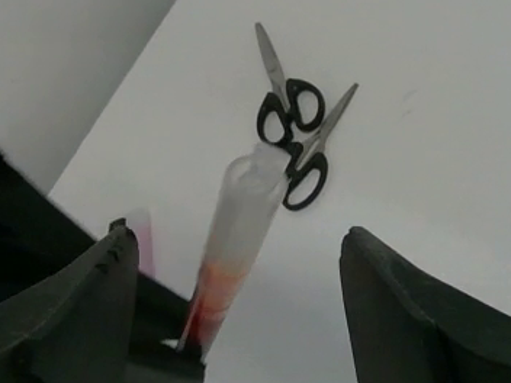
Distance from the claw tips to the scissors seen at (283,103) is estimated at 0.36 m.
